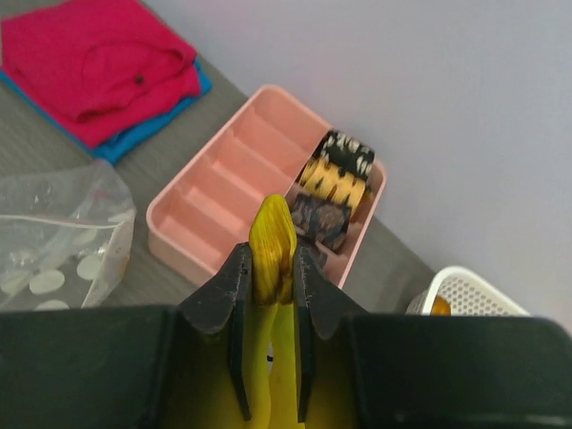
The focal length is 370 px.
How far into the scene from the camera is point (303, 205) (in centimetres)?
48.4

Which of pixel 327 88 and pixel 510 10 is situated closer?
pixel 510 10

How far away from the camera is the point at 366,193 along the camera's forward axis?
52.8 cm

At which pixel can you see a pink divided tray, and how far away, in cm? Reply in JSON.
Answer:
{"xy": [224, 186], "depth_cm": 48.5}

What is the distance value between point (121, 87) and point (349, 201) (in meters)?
0.349

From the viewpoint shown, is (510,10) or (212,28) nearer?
(510,10)

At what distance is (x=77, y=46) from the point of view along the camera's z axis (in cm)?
49.6

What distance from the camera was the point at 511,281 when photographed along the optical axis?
0.585 m

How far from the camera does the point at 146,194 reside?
0.487 m

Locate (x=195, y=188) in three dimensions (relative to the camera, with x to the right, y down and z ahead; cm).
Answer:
(-12.4, -3.6, 51.3)

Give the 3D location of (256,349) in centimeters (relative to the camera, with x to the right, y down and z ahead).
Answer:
(-0.9, 4.1, 11.3)

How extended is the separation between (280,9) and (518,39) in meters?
0.297

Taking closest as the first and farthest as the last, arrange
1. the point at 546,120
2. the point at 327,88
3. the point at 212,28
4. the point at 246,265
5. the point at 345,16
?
1. the point at 246,265
2. the point at 546,120
3. the point at 345,16
4. the point at 327,88
5. the point at 212,28

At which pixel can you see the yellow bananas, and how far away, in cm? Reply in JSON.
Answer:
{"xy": [272, 239], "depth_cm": 13.5}

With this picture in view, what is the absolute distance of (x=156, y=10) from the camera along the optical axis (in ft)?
2.077

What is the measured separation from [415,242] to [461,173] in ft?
0.537

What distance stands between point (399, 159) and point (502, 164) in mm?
136

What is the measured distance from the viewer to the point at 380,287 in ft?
1.922

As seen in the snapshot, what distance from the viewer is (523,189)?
48.3 cm
